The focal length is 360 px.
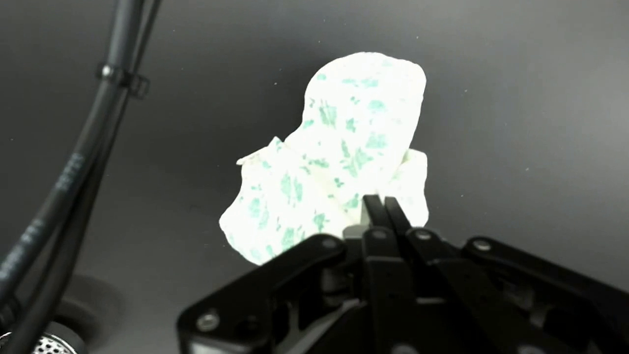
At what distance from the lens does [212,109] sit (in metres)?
0.323

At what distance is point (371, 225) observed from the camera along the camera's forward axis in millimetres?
143

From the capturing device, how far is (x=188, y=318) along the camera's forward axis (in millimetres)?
85

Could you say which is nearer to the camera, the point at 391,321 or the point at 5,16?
the point at 391,321

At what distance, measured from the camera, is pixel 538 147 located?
1.176ft

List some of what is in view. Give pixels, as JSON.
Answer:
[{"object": "cloth", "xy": [363, 113]}]

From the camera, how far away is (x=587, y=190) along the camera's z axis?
1.246 ft

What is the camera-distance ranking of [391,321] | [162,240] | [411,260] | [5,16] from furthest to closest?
[162,240]
[5,16]
[411,260]
[391,321]

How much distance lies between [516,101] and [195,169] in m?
0.309

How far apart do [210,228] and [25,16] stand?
0.761 feet

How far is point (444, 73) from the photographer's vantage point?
326 mm

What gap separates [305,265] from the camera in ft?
0.352

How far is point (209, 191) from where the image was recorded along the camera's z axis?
351 millimetres

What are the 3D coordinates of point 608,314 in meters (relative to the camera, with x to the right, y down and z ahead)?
(0.074, 0.034, 0.091)

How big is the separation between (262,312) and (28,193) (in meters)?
0.360

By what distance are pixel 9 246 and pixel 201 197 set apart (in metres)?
0.198

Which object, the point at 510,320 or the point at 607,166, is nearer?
the point at 510,320

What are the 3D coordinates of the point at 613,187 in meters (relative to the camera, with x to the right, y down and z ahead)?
(0.313, 0.009, 0.381)
